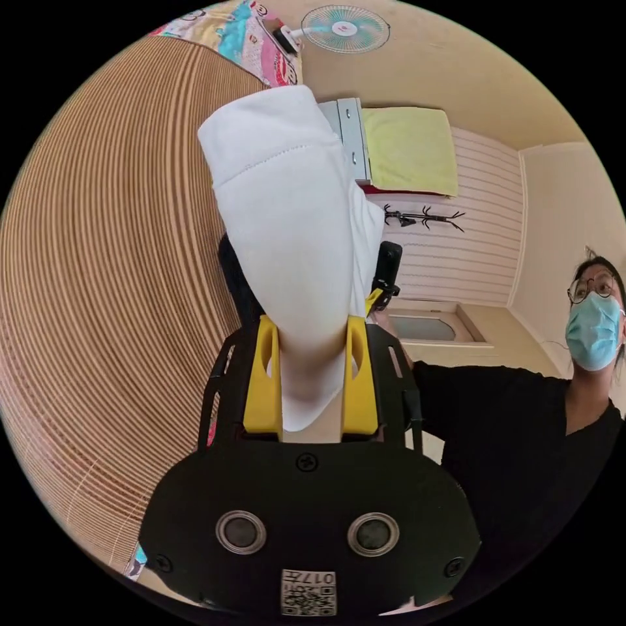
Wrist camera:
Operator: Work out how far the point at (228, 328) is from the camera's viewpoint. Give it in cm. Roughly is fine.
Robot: 31 centimeters
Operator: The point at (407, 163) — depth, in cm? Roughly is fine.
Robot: 128 centimeters
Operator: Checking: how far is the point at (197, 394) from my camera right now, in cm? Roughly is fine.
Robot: 24 centimeters
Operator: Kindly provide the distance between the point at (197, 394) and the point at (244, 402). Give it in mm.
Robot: 242 millimeters
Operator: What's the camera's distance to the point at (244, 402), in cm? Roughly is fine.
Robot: 7 centimeters
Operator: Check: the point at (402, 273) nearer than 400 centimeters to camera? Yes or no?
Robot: yes
